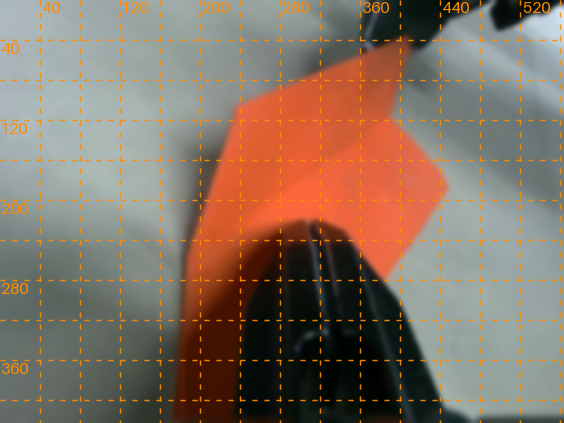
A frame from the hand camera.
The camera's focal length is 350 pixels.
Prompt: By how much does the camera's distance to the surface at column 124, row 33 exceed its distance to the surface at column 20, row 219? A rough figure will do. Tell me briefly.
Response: Roughly 39 mm farther from the camera.

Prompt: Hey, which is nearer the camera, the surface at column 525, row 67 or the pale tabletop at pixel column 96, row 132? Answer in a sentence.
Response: The nearer one is the pale tabletop at pixel column 96, row 132.

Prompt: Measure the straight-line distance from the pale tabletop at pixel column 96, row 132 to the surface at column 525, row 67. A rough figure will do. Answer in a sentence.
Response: I get 287 mm.

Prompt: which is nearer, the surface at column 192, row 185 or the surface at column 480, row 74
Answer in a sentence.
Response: The closer one is the surface at column 192, row 185.

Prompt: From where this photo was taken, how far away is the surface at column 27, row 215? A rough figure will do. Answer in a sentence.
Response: It's roughly 82 mm from the lens.

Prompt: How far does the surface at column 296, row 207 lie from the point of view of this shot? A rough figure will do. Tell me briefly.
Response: Roughly 104 mm.

